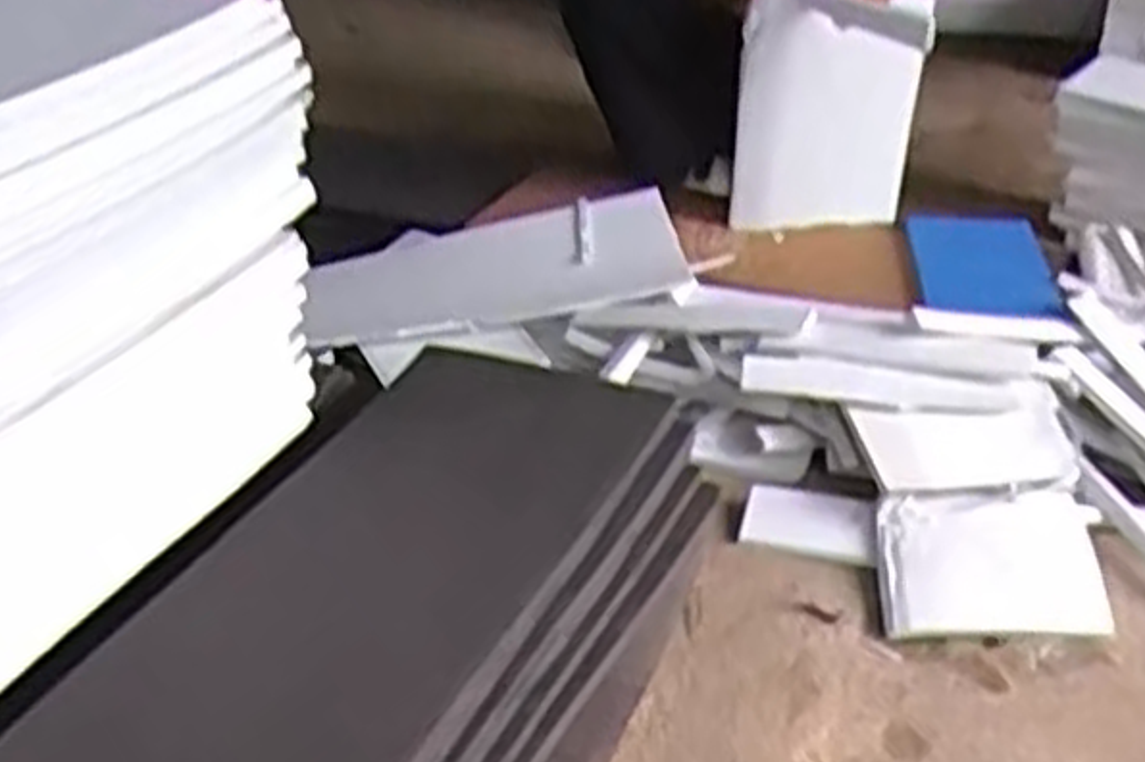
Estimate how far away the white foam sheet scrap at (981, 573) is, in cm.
121.2
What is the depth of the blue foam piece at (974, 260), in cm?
146.9
